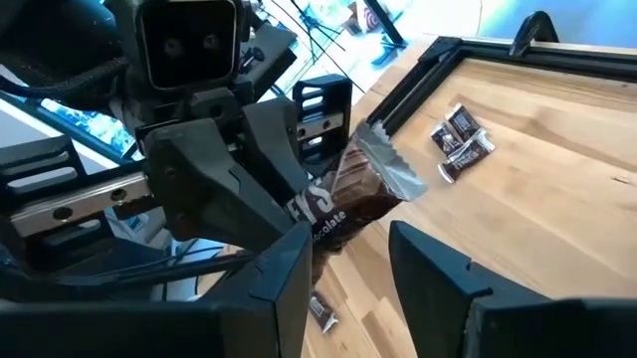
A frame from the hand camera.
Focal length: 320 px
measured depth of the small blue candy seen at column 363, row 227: No small blue candy visible
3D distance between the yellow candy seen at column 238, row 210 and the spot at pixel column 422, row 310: Not visible
